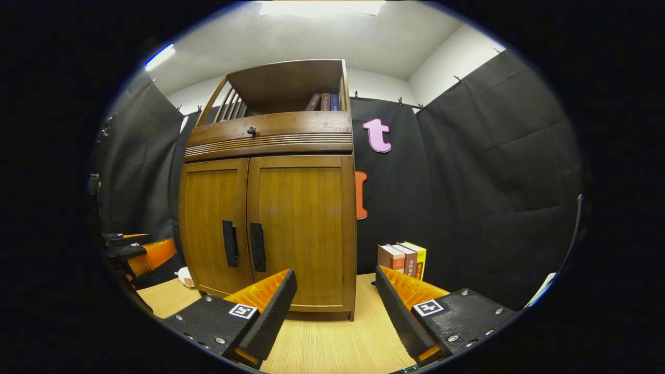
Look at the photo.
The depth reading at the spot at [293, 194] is 15.7 inches.
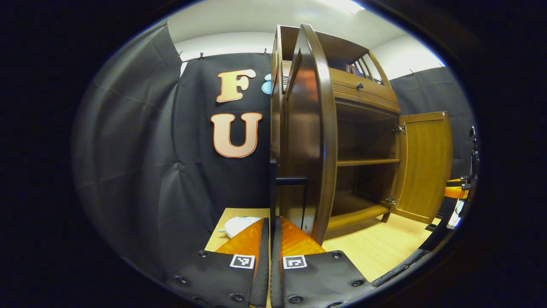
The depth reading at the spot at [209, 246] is 14.7 inches.
